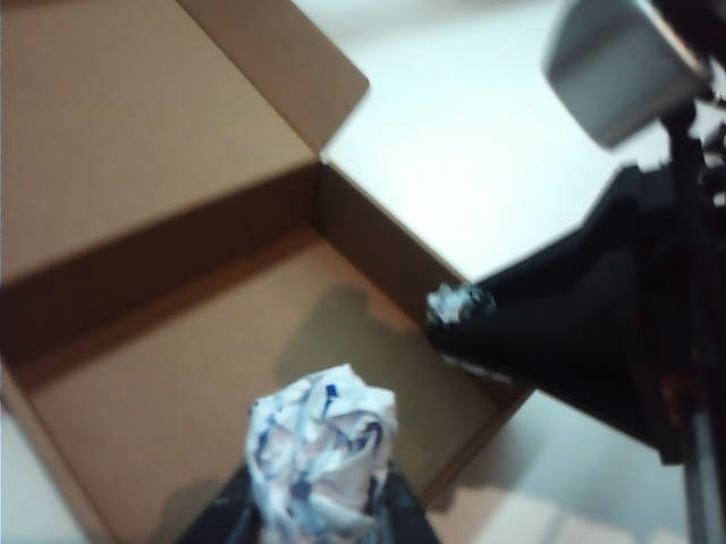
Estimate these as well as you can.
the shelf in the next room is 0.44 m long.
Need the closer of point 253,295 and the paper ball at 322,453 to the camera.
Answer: Going with the paper ball at 322,453.
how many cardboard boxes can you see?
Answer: just one
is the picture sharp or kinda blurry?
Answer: it's pretty blurry and soft overall.
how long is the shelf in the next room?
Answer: the shelf in the next room is 0.44 m long.
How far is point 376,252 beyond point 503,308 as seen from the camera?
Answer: Something like 0.141 m.
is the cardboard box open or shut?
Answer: the cardboard box is open.
